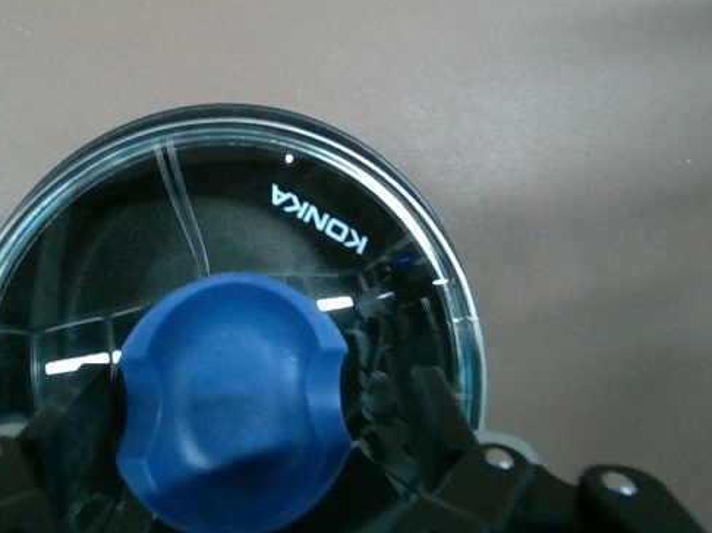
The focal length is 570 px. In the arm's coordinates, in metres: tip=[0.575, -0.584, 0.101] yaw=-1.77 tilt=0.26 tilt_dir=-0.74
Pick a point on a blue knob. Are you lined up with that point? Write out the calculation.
Blue knob: pixel (233, 396)
Going straight down, the gripper lands at: (260, 403)
Error right in the image ≈ -0.008 m
Error up in the image ≈ 0.009 m
Image right, in the arm's axes = (cos(yaw), sin(yaw)) = (cos(-1.77), sin(-1.77)) = (-0.198, -0.980)
Image up, in the arm's axes = (-sin(yaw), cos(yaw)) = (0.980, -0.198)
Move = error right · image right + error up · image up = -0.008 · (-0.198, -0.980) + 0.009 · (0.980, -0.198) = (0.010, 0.006) m
New position = tip + move = (0.575, -0.584) + (0.010, 0.006) = (0.585, -0.578) m
Distance to move = √(0.010² + 0.006²) = 0.012 m
Lined up (within 0.02 m)? 0.012 < 0.02, so yes
